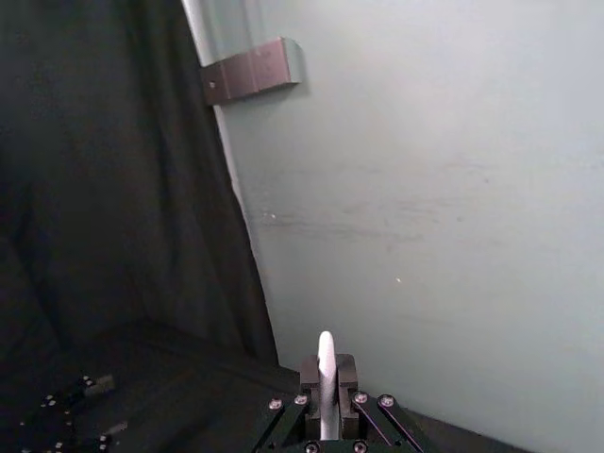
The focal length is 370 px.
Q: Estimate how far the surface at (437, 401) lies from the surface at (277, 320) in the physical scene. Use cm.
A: It's about 45.9 centimetres.
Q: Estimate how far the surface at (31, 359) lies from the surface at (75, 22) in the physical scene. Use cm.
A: It's about 70.7 centimetres.
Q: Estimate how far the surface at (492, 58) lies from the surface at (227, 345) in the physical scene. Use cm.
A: It's about 91.0 centimetres.
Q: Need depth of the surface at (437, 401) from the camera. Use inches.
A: Looks like 33.1 inches.
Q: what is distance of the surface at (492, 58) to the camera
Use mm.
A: It's roughly 571 millimetres from the lens.
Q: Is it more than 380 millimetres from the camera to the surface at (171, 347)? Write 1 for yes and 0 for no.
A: 1
